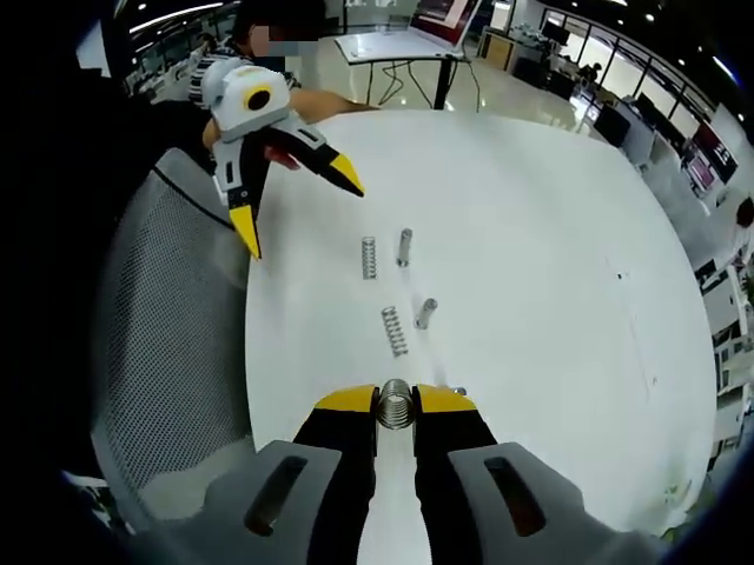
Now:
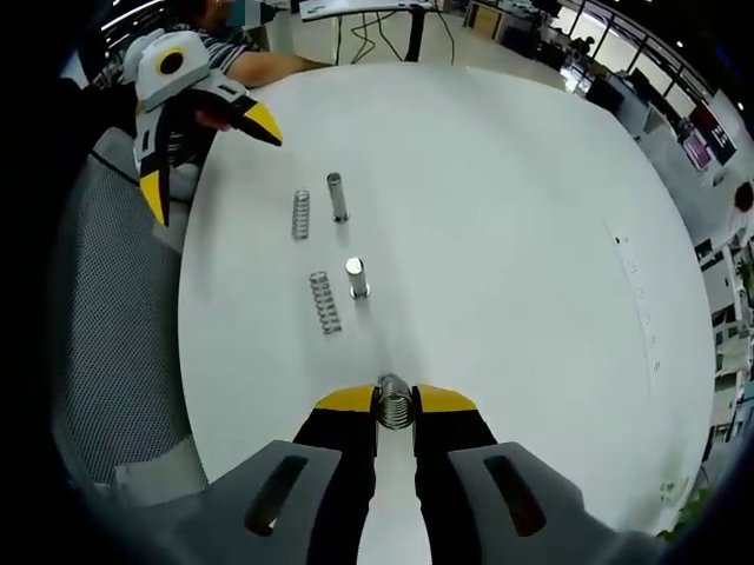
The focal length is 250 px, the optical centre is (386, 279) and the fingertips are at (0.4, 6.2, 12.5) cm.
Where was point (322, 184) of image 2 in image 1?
[383, 230]
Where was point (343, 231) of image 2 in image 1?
[405, 273]
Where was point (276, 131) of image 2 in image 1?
[358, 182]
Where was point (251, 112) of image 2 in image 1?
[336, 162]
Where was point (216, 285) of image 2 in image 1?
[287, 317]
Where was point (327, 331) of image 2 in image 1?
[397, 354]
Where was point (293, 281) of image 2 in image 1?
[366, 314]
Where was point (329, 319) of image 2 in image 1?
[399, 344]
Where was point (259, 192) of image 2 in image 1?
[324, 233]
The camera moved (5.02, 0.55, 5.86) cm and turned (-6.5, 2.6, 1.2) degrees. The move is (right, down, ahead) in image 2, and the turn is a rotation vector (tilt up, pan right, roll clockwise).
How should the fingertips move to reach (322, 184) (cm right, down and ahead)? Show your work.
Match in image 1: (383, 230)
Lens distortion: too large to triangulate
Estimated depth ≈ 25.6 cm
Right of the camera ≈ -7.1 cm
Down from the camera ≈ -10.6 cm
Offset = (right, down, depth) - fingertips = (-7.1, -10.6, 25.6) - (0.4, 6.2, 12.5) = (-7.5, -16.8, 13.1) cm
Between the fingers? no
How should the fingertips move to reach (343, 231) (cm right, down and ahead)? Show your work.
Match in image 1: (405, 273)
Lens distortion: small
Corrected for the turn = (405, 273) rotated by (6.5, -2.6, -1.2) degrees = (393, 244)
Disparity in x = 393 - 343 = 50 px
Pixels from centre = 393 - 386 = 7 px
Depth = (focal length · move right - pixels from centre · move ahead) / disparity = (250 · 5.02 - 7 · 5.86) / 50 = (1255 - 41.02) / 50 = 1213.98 / 50 = 24.3 cm
Right of the camera ≈ -4.3 cm
Down from the camera ≈ -4.9 cm
Offset = (right, down, depth) - fingertips = (-4.3, -4.9, 24.3) - (0.4, 6.2, 12.5) = (-4.7, -11.1, 11.8) cm
Between the fingers? no
